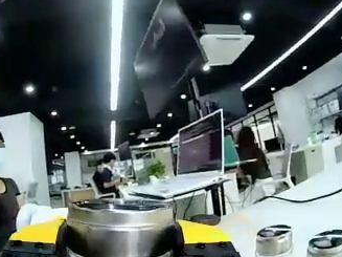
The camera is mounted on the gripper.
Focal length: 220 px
Prompt: Please tell me the depth of the steel cap at pixel (121, 229) as seen from the camera.
A: 0.3 ft B: 0.4 ft
Response: A

Prompt: Judging from the image, how far is the spot at pixel (64, 22) from the steel cap at pixel (121, 229)?
A: 6.2 ft B: 29.1 ft C: 17.4 ft D: 10.4 ft
Response: D

Prompt: What distance separates the spot at pixel (42, 50) from the camera?
A: 21.0 ft B: 31.4 ft C: 9.5 ft D: 14.1 ft
Response: C

Prompt: Range to the spot at pixel (205, 38)?
A: 4.3 ft B: 1.9 ft C: 9.3 ft
Response: C

